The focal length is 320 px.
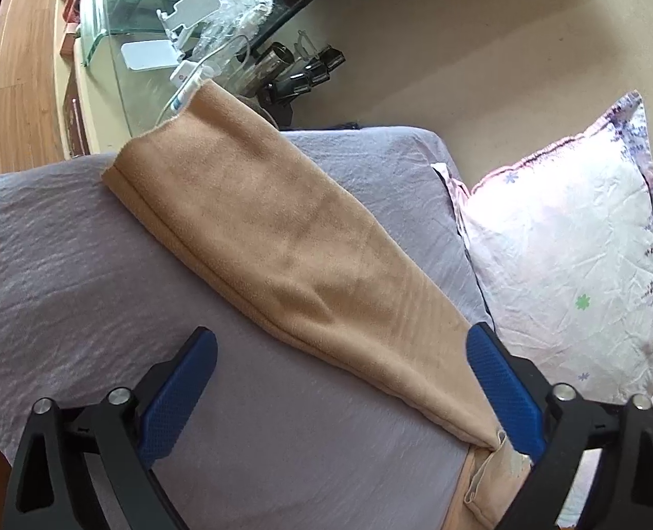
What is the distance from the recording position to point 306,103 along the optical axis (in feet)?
2.103

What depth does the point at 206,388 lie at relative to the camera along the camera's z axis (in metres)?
0.111

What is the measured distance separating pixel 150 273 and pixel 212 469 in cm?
7.9

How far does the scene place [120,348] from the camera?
9.1 centimetres

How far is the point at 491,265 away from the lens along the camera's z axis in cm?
38.7

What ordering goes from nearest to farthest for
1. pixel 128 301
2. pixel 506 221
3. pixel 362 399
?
pixel 128 301, pixel 362 399, pixel 506 221

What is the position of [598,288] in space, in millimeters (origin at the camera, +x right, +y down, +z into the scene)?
(374, 41, 319)

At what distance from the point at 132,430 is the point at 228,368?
5.9cm

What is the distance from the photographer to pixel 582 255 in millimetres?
322

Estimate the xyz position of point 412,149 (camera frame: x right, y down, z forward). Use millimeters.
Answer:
(102, -137, 350)

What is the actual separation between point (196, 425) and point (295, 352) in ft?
0.198

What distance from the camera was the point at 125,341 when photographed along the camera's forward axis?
93 mm

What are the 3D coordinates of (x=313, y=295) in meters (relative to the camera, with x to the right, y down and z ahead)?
(-0.006, 0.015, 0.155)

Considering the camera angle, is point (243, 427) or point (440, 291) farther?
point (440, 291)

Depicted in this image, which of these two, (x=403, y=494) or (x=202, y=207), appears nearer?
(x=202, y=207)

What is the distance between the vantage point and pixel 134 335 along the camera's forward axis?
0.096 meters

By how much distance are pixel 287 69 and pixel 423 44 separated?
27.0 cm

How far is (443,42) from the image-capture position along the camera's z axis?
0.449 meters

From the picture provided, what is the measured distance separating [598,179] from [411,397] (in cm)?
40.4

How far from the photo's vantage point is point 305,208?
172 millimetres

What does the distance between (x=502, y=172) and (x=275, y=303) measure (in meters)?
0.415

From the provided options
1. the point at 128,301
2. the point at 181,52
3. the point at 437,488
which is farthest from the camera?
the point at 181,52

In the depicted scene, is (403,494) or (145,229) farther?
(403,494)
